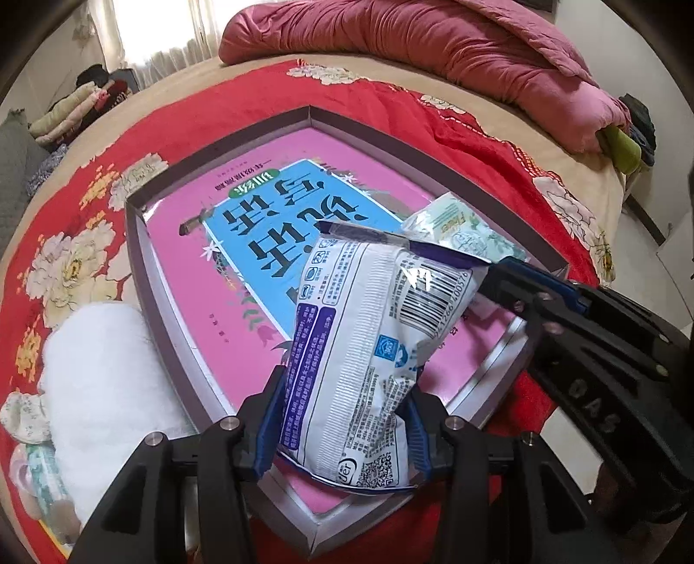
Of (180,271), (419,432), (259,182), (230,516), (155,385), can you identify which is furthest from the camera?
(259,182)

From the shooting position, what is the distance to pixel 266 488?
98mm

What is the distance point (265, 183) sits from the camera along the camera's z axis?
0.698 ft

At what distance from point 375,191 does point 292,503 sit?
22.0cm

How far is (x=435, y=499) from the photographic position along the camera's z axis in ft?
0.340

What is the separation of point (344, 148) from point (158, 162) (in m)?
0.273

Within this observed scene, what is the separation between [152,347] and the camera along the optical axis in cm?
11.2

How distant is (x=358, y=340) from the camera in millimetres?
88

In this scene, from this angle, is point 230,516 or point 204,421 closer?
point 230,516

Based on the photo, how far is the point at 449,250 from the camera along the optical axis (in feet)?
0.290

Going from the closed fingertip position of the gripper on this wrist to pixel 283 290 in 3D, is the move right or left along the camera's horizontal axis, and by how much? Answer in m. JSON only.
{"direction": "left", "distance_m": 0.037}

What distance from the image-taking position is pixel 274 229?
184mm

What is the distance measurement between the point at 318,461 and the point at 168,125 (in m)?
0.553

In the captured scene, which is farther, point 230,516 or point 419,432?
point 419,432

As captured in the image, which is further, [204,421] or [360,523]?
[204,421]

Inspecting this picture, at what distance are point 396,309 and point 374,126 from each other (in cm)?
26.4

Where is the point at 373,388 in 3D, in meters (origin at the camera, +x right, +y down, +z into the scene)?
(0.009, 0.028, 0.083)

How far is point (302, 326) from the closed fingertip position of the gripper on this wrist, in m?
0.043

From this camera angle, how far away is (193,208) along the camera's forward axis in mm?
200

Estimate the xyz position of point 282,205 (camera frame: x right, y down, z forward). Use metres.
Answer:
(-0.049, -0.077, 0.197)

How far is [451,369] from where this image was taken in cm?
13.7

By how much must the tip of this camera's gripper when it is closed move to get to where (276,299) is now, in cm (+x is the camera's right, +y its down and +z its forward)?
(-4.1, -3.7, 2.8)

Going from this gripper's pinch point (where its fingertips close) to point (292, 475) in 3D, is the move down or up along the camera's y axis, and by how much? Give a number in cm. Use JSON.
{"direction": "down", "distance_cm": 5.0}

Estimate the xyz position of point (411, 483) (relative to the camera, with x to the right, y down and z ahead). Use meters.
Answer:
(0.025, 0.067, 0.080)

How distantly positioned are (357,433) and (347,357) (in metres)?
0.026

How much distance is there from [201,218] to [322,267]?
0.156 meters

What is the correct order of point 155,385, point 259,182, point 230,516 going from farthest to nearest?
1. point 259,182
2. point 155,385
3. point 230,516
